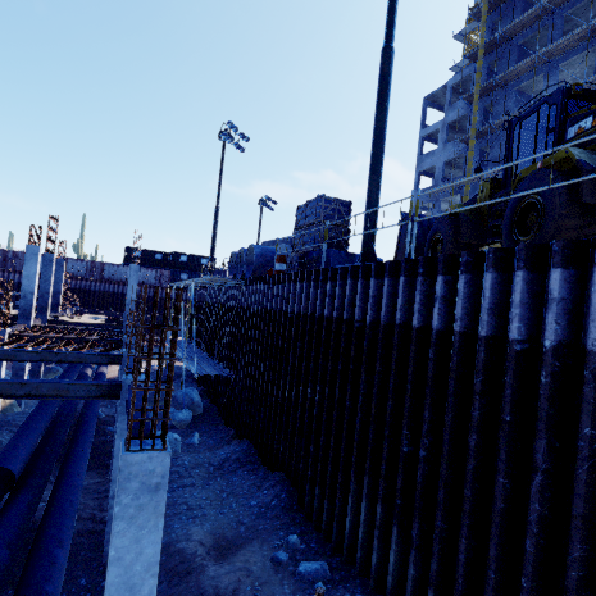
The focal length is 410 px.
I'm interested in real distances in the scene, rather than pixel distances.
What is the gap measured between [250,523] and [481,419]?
23.3ft

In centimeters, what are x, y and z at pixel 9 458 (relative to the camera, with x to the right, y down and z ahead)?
(-682, 382, 999)

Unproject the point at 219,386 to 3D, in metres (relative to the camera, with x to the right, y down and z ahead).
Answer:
(-3.72, 4.29, 19.93)

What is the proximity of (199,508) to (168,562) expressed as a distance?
2128mm

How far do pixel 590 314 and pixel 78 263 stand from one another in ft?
184

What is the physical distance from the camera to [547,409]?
15.3 feet

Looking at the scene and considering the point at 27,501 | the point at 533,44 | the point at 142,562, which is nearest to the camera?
the point at 142,562

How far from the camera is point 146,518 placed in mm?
5386

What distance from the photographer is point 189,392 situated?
19294 millimetres

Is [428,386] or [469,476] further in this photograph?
[428,386]

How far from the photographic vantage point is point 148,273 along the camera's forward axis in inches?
2146

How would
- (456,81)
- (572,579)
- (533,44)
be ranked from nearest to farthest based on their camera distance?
(572,579), (533,44), (456,81)

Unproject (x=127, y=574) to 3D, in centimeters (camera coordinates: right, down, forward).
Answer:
(-217, 356, 531)

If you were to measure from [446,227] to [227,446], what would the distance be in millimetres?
10576

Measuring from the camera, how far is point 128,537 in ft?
17.4

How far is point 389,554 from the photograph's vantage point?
23.7 feet

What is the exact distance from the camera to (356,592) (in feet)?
23.9

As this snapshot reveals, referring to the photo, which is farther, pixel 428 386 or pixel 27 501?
pixel 27 501

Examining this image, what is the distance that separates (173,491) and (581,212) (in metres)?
12.2

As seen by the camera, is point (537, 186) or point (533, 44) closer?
point (537, 186)

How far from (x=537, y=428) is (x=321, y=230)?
9727 mm

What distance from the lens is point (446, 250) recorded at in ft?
36.0

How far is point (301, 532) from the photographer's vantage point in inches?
374
